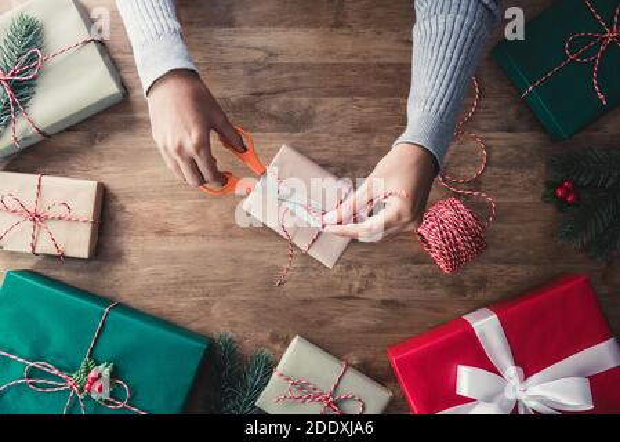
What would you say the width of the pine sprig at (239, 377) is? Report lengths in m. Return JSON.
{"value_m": 0.070}
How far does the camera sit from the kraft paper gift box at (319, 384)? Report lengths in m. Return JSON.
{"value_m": 1.127}
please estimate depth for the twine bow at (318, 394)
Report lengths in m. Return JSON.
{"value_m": 1.124}
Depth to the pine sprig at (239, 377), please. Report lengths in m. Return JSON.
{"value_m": 1.141}
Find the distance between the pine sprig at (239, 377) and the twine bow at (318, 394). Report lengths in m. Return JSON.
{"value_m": 0.109}
